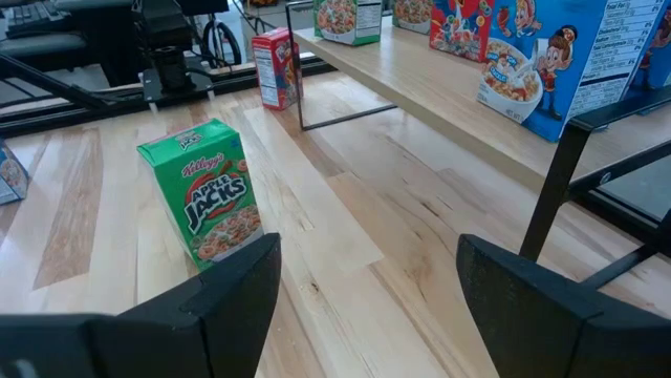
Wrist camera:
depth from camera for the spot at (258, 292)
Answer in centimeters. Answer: 8.4 centimeters
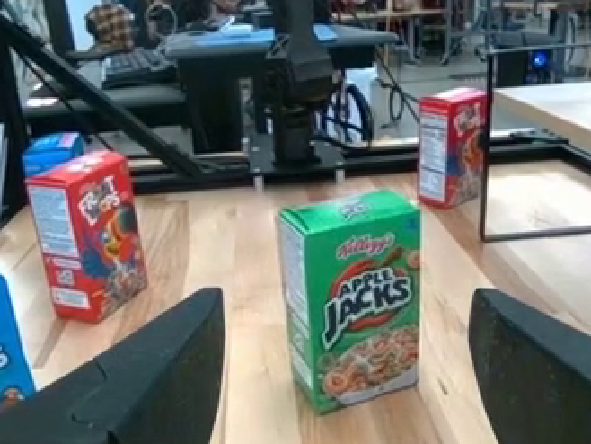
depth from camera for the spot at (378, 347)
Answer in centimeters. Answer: 34.7 centimeters
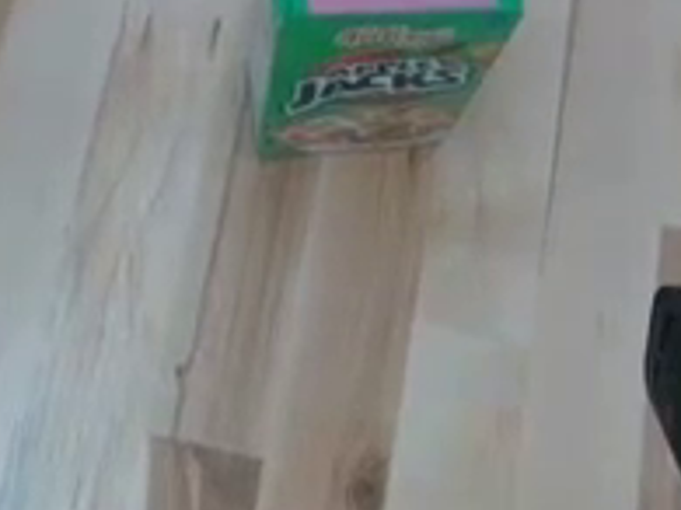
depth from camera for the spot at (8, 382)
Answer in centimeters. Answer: 39.8 centimeters
